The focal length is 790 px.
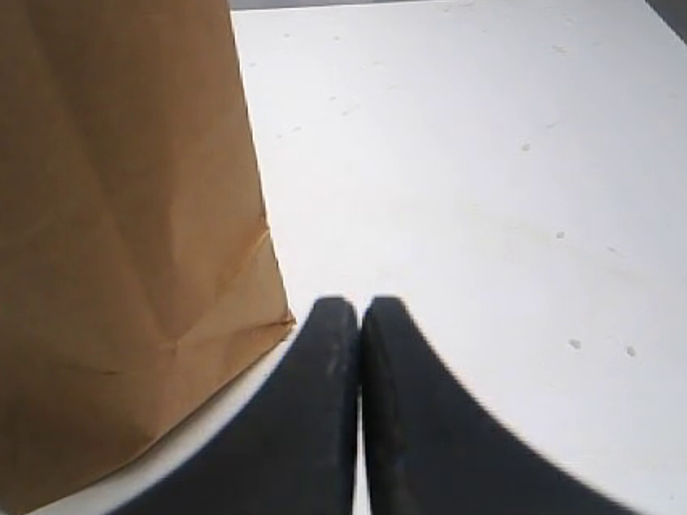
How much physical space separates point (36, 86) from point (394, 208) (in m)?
0.254

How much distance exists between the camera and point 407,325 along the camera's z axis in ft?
0.351

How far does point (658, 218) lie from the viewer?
42.3cm

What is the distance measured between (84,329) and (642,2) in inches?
21.46

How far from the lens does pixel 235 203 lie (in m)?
0.323

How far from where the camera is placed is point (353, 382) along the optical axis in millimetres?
97

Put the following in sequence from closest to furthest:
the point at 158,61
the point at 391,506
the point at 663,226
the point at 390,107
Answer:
1. the point at 391,506
2. the point at 158,61
3. the point at 663,226
4. the point at 390,107

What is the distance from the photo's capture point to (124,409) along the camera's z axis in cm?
29.7

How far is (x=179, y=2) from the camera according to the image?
0.230 metres

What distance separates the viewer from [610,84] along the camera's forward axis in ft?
1.755

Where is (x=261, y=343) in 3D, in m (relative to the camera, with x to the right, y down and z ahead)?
(-0.037, 0.038, 0.359)

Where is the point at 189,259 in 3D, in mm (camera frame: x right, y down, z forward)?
(-58, 1, 300)

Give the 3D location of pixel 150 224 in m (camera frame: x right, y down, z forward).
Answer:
(-0.065, -0.011, 0.267)

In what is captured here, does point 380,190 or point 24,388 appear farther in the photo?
point 380,190

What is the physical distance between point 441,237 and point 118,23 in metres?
0.237

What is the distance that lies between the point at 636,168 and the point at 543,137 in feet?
0.192

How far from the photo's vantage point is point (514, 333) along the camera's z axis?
0.362m

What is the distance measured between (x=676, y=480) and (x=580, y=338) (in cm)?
7.3

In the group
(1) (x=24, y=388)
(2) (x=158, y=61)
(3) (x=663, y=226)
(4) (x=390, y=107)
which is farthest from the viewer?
(4) (x=390, y=107)

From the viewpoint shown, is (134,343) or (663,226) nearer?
(134,343)

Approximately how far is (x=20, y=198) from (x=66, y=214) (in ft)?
0.046

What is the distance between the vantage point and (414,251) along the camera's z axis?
408 millimetres

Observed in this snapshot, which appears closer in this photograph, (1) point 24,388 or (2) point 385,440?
(2) point 385,440
